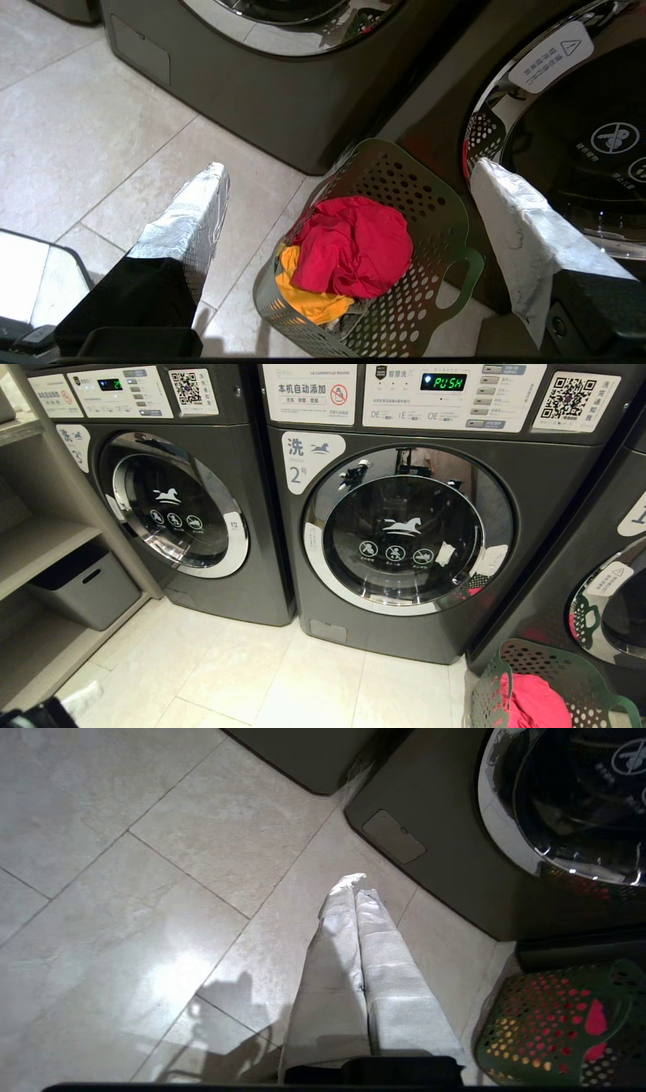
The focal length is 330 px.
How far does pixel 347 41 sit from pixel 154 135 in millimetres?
528

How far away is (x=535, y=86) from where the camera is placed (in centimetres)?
46.1

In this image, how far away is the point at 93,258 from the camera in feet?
2.08

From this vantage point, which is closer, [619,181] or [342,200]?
[619,181]

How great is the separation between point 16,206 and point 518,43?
909 millimetres

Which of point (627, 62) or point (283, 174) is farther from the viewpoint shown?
point (283, 174)

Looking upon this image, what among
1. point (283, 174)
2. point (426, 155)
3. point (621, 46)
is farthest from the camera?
point (283, 174)

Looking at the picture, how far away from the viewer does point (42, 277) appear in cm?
39.9

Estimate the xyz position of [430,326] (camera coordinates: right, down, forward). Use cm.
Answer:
(16.4, 22.7, 51.4)

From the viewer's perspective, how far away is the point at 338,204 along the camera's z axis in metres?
0.78

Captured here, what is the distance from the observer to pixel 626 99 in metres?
0.44

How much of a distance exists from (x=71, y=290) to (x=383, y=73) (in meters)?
0.57

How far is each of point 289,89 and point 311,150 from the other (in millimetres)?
175

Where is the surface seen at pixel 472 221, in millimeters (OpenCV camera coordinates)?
(312, 85, 692)

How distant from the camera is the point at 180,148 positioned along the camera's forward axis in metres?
0.81

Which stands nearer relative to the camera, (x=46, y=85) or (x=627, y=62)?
(x=627, y=62)

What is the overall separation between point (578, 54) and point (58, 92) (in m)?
1.00

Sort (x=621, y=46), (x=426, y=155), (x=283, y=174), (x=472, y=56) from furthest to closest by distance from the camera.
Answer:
(x=283, y=174) > (x=426, y=155) > (x=472, y=56) > (x=621, y=46)

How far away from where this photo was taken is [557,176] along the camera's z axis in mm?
564

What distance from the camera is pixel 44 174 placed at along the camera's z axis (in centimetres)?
67.0

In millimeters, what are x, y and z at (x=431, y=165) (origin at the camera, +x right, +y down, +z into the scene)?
(210, -32, 653)

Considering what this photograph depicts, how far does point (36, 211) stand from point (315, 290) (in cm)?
56.8

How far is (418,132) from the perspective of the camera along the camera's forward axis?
2.055 feet
